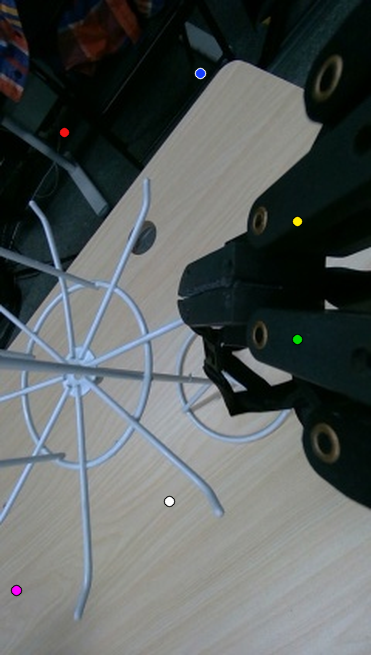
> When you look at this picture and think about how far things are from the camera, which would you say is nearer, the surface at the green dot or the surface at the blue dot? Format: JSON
{"value": "surface at the green dot"}
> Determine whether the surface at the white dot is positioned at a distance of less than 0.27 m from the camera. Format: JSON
{"value": false}
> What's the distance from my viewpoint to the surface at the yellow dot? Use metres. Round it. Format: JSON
{"value_m": 0.06}
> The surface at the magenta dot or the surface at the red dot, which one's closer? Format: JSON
{"value": "surface at the magenta dot"}
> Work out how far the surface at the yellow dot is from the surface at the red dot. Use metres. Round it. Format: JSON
{"value_m": 2.04}
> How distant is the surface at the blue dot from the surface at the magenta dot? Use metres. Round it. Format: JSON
{"value_m": 1.67}
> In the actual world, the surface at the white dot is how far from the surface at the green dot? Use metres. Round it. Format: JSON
{"value_m": 0.36}
